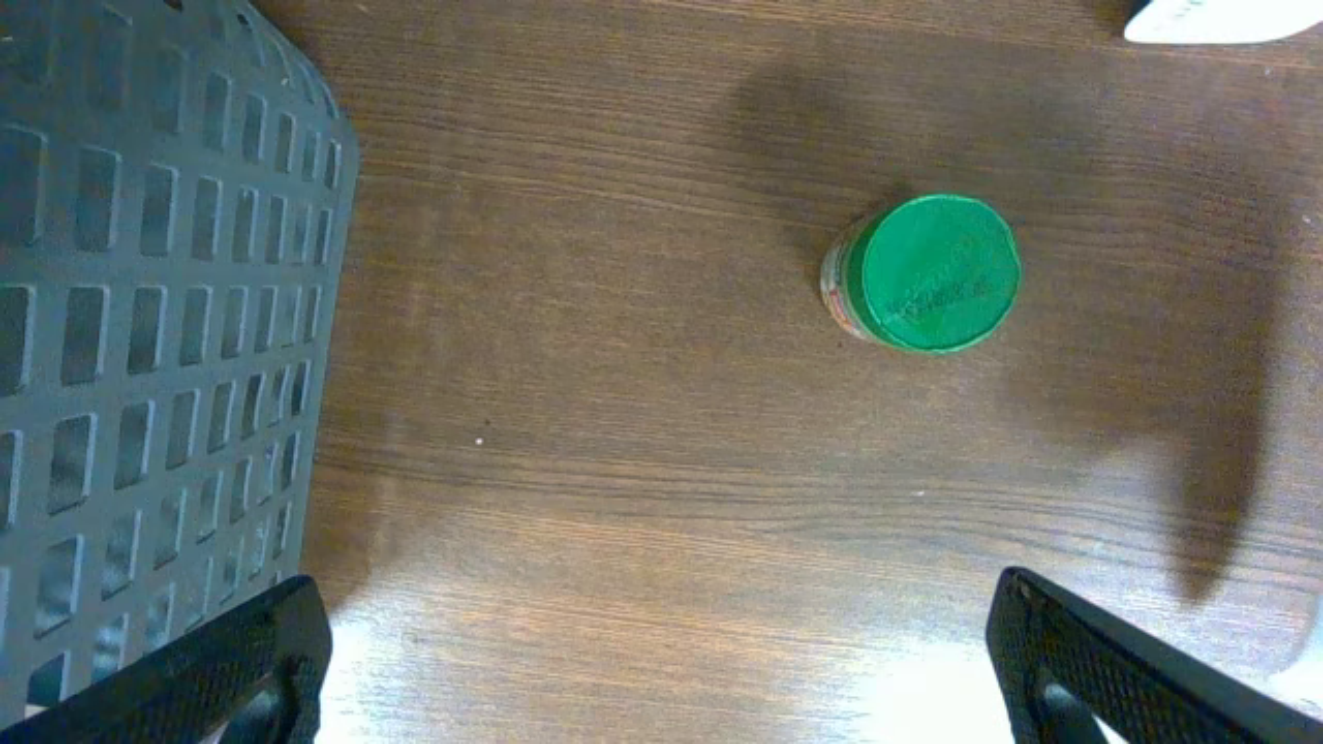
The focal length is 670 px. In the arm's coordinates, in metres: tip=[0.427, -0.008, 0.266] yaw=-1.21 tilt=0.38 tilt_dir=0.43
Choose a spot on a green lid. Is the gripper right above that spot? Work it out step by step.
Green lid: at (935, 261)
Going straight down, the gripper lands at: (675, 396)
Offset right in the picture ≈ 0.108 m
Offset up in the picture ≈ 0.067 m
Picture right, in the arm's axes = (cos(yaw), sin(yaw)) = (cos(-1.21), sin(-1.21)) = (0.353, -0.936)
Picture up, in the arm's axes = (-sin(yaw), cos(yaw)) = (0.936, 0.353)
Move = offset right × picture right + offset up × picture up = 0.108 × (0.353, -0.936) + 0.067 × (0.936, 0.353) = (0.101, -0.077) m
Goal = tip + move = (0.427, -0.008) + (0.101, -0.077) = (0.528, -0.085) m
Length of the move = √(0.101² + (-0.077)²) = 0.127 m
Lined up (within 0.02 m)? 0.127 ≥ 0.02, so no
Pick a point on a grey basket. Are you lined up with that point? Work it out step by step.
Grey basket: at (180, 147)
Going straight down, the gripper lands at: (675, 396)
Offset right in the picture ≈ -0.155 m
Offset up in the picture ≈ 0.094 m
Picture right, in the arm's axes = (cos(yaw), sin(yaw)) = (cos(-1.21), sin(-1.21)) = (0.353, -0.936)
Picture up, in the arm's axes = (-sin(yaw), cos(yaw)) = (0.936, 0.353)
Move = offset right × picture right + offset up × picture up = -0.155 × (0.353, -0.936) + 0.094 × (0.936, 0.353) = (0.033, 0.178) m
Goal = tip + move = (0.427, -0.008) + (0.033, 0.178) = (0.460, 0.170) m
Length of the move = √(0.033² + 0.178²) = 0.181 m
Lined up (within 0.02 m)? 0.181 ≥ 0.02, so no
